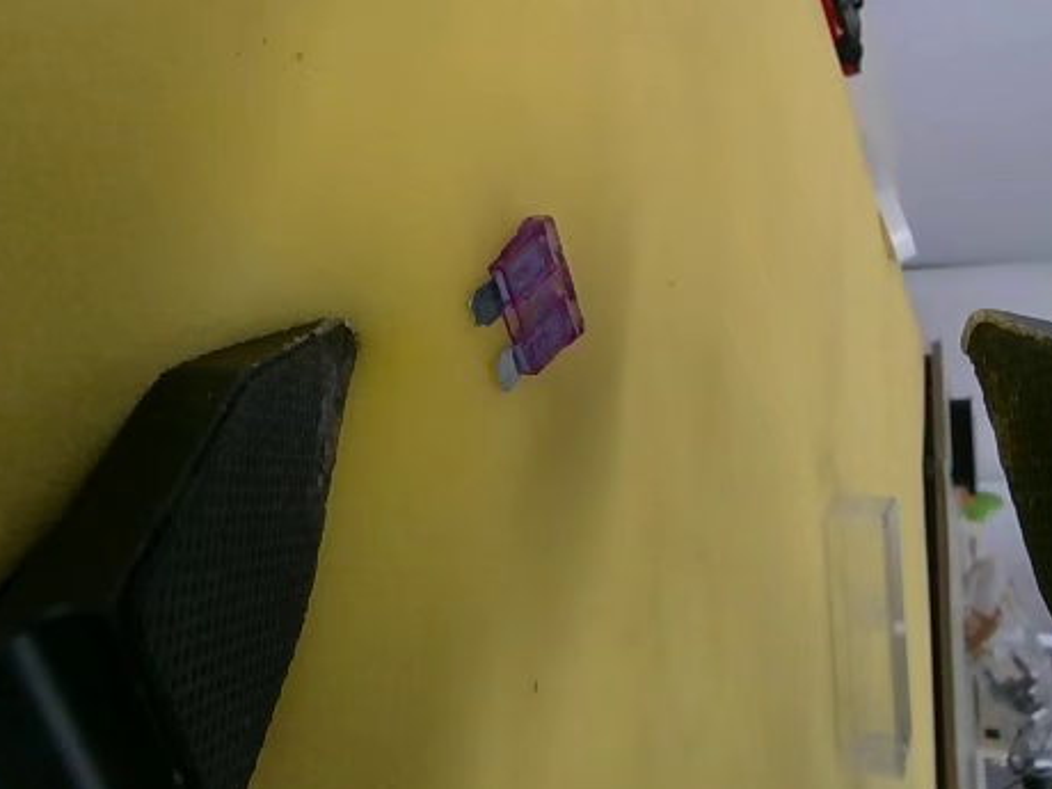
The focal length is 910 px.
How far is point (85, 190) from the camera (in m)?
0.07
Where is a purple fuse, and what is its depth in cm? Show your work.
Location: (531, 289)
Opposite edges: (506, 245), (546, 364)
Apparent span = √((546 − 506)² + (364 − 245)²) = 126 px
True span ≈ 1.9 cm
Distance from the camera = focal length × true span / apparent span = 910 × 1.9 / 126 = 13.7 cm
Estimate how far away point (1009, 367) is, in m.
0.09
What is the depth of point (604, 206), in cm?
17.0
